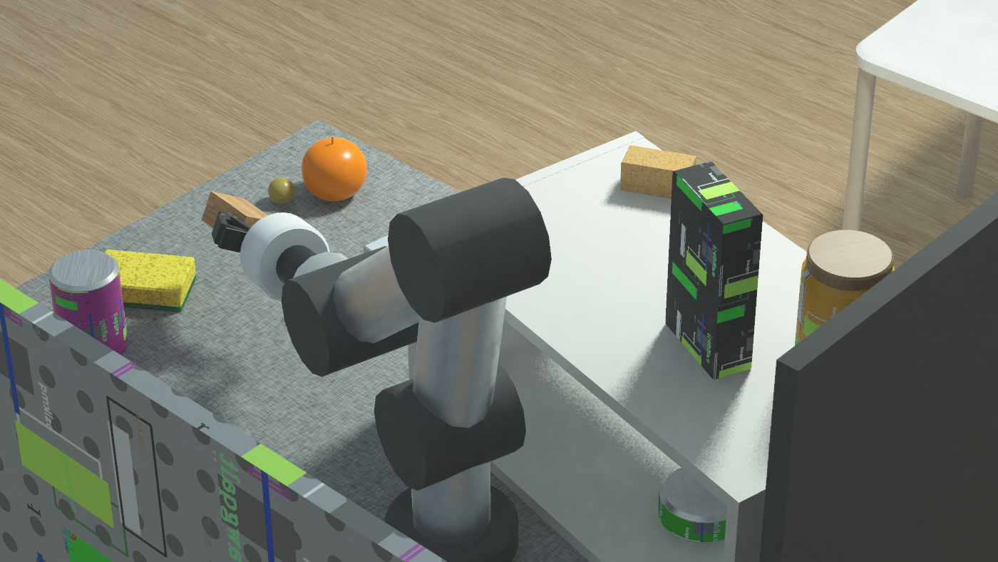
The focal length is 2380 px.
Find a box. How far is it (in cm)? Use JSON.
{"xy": [651, 170], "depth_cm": 240.4}
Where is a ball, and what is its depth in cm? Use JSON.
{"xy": [281, 190], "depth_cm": 278.5}
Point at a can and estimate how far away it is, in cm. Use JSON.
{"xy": [691, 509], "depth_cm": 229.5}
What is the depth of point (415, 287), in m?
2.07
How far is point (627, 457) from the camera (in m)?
2.41
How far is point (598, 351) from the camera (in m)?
2.21
